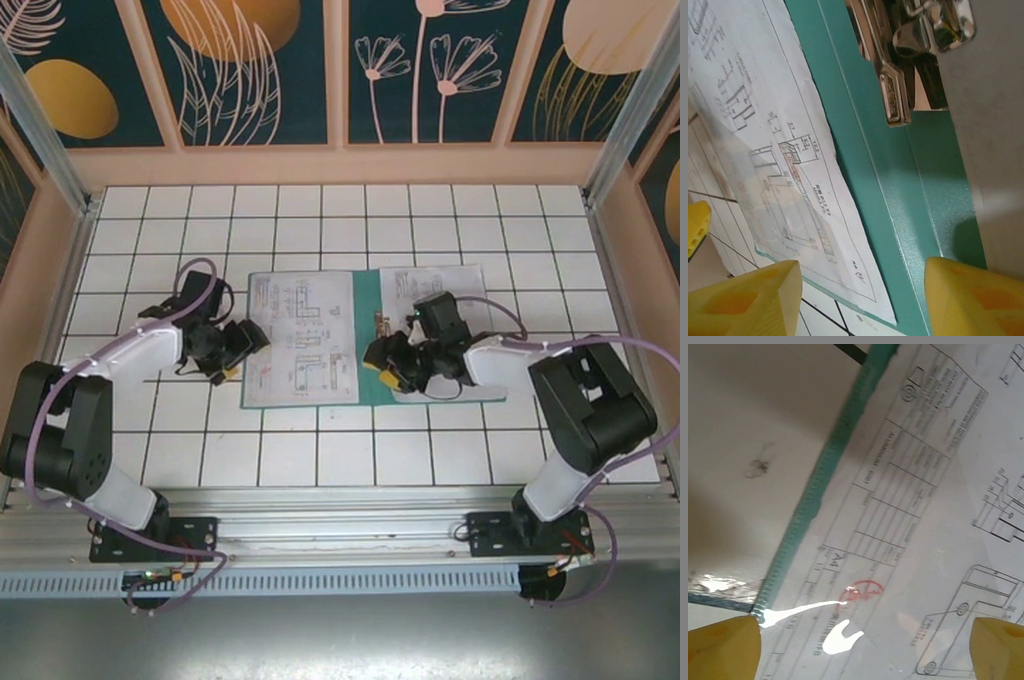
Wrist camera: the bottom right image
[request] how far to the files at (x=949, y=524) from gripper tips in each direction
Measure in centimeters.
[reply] Right: 4.0 cm; up: 0.4 cm; forward: 6.3 cm.
